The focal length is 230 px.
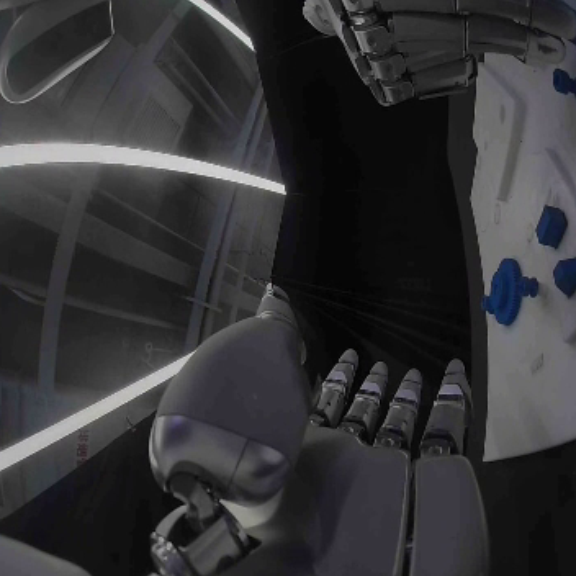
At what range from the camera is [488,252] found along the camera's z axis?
8.79 inches

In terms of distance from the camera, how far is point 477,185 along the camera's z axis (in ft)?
0.869

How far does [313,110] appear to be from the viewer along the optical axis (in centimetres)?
123.9

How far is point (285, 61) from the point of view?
111.0 cm

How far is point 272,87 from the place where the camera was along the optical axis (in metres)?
1.256

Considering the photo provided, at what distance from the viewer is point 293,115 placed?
1321 millimetres
